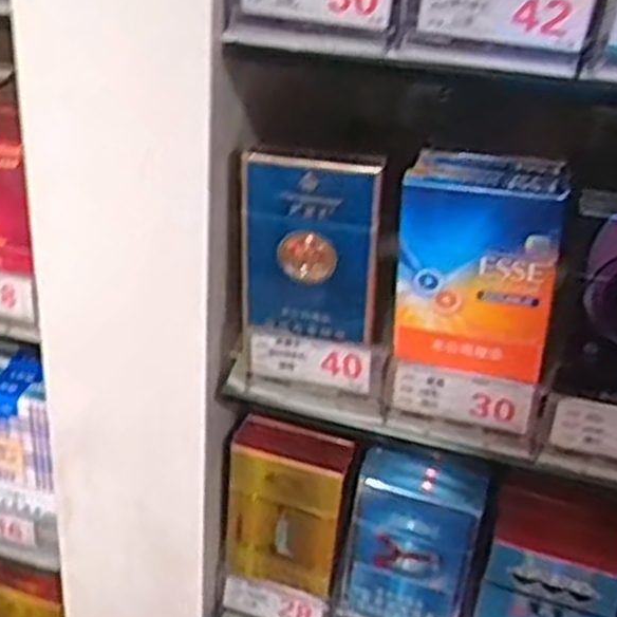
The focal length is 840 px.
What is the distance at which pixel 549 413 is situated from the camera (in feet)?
1.164

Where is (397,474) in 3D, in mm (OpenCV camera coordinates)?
(40, 77, 425)

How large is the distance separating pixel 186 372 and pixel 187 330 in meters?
0.023

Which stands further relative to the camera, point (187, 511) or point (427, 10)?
point (187, 511)

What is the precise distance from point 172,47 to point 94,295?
0.405 ft

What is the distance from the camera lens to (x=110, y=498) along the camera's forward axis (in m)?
0.433

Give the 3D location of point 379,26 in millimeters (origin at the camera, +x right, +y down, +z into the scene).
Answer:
(25, -97, 286)

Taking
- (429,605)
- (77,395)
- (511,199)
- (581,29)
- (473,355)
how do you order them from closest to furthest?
(581,29)
(511,199)
(473,355)
(77,395)
(429,605)

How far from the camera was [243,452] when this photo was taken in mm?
422

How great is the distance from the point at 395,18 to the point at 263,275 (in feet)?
0.408

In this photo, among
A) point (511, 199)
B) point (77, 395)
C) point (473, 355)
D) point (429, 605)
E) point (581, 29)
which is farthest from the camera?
point (429, 605)

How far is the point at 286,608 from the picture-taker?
0.468 m

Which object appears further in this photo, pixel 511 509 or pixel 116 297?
pixel 511 509

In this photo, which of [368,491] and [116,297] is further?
[368,491]

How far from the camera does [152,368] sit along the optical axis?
384 millimetres

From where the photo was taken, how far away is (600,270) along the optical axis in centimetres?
32.0

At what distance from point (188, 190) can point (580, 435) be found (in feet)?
0.592

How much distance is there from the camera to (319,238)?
0.346 metres

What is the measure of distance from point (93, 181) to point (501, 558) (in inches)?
9.84

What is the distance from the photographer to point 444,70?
0.956ft

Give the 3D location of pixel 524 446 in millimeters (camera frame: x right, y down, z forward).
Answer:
(86, 54, 367)

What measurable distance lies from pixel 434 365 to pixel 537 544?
0.368 ft

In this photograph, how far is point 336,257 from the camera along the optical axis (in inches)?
13.74
